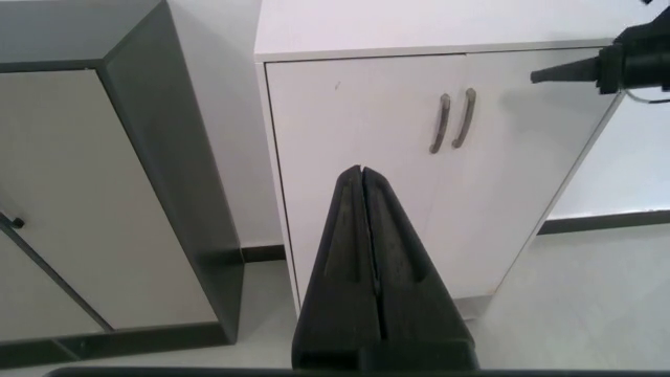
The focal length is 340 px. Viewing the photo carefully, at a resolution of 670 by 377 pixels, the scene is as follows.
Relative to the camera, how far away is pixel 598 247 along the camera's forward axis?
3.602 feet

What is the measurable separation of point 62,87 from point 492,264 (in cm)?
79.7

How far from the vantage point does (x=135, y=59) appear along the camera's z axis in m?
0.45

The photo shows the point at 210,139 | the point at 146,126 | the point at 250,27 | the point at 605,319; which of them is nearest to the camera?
the point at 146,126

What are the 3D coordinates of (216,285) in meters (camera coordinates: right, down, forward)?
(-0.259, 0.202, 0.755)

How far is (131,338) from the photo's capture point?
82.4 cm

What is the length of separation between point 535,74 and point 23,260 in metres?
0.83

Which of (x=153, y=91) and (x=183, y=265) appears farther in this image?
(x=183, y=265)

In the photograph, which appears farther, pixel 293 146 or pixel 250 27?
pixel 250 27

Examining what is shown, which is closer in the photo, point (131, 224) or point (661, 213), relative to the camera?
point (131, 224)

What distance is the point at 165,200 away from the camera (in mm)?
526

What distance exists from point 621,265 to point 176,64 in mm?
1341

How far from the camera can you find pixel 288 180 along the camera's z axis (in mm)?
510

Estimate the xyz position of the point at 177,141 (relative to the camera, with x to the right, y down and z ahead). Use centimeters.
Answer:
(-26.5, -8.9, 58.0)

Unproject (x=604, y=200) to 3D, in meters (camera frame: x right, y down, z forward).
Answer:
(0.856, 0.020, 1.067)

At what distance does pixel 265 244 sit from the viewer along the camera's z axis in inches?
40.50

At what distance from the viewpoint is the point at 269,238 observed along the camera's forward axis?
1012 millimetres

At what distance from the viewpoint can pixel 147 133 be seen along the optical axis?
0.47m

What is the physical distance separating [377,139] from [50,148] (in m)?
0.43

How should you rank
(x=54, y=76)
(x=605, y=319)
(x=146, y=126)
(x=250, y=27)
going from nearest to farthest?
(x=54, y=76) → (x=146, y=126) → (x=250, y=27) → (x=605, y=319)

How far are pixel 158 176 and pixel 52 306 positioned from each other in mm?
430

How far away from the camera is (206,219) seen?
0.72 metres

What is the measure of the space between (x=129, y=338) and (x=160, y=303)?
21.6 centimetres
